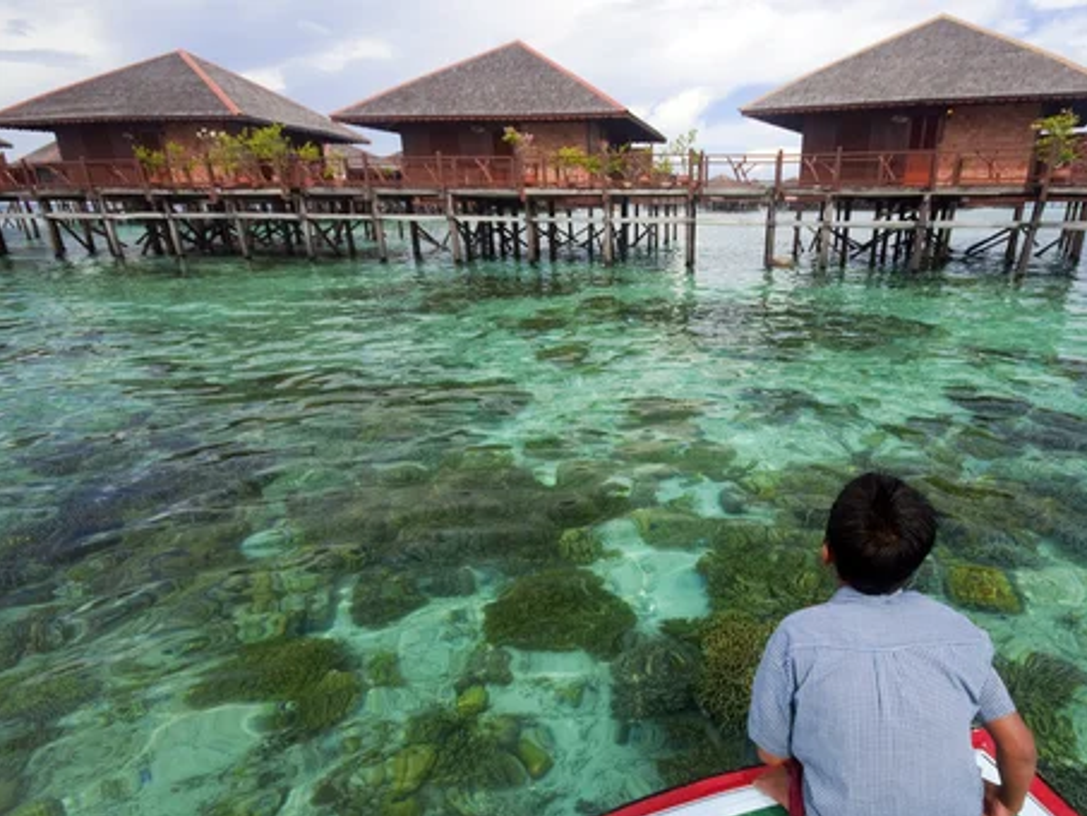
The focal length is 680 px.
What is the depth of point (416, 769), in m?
3.584
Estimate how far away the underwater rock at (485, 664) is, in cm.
438.3
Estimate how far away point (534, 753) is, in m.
3.744
